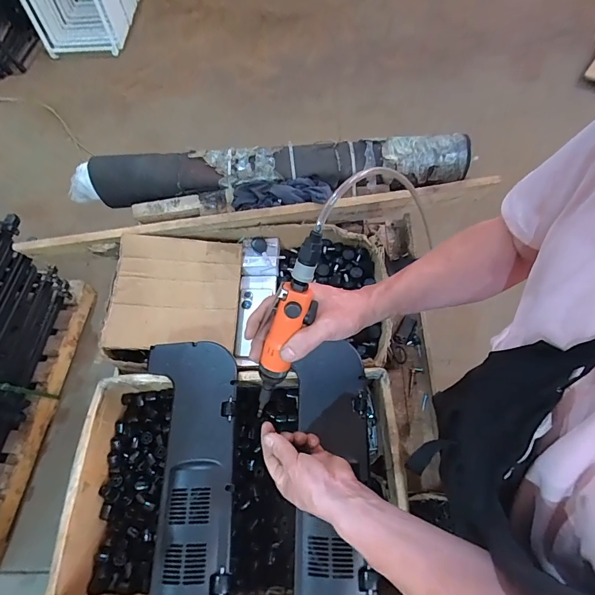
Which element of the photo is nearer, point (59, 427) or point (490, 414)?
point (490, 414)

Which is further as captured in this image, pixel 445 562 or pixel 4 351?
pixel 4 351

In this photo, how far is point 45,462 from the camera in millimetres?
1442

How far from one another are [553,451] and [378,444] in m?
0.430

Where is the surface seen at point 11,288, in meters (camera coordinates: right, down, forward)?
(-1.108, -0.036, 1.439)

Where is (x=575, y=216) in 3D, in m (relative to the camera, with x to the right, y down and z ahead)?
(0.225, -0.066, 0.300)

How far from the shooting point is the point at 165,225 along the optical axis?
2.666 ft

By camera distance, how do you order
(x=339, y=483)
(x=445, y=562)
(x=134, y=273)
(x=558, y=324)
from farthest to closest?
(x=134, y=273) > (x=339, y=483) > (x=445, y=562) > (x=558, y=324)

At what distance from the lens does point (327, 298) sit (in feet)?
1.509

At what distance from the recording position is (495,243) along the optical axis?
0.473 meters

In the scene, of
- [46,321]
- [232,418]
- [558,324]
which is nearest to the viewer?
[558,324]

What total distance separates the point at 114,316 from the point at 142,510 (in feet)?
1.208

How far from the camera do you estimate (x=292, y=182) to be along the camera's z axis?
0.861m

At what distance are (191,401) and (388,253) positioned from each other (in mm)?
652

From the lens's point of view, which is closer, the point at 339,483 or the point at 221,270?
the point at 339,483

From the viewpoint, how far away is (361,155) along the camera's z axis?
0.891m

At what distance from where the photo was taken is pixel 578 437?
0.926 ft

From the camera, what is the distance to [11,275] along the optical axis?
4.724 feet

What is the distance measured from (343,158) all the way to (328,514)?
29.24 inches

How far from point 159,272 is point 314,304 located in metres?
0.483

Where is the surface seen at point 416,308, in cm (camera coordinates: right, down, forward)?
(16.0, 1.4, 49.8)

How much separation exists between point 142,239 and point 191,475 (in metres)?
0.505

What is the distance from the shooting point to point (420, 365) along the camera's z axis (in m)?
0.868
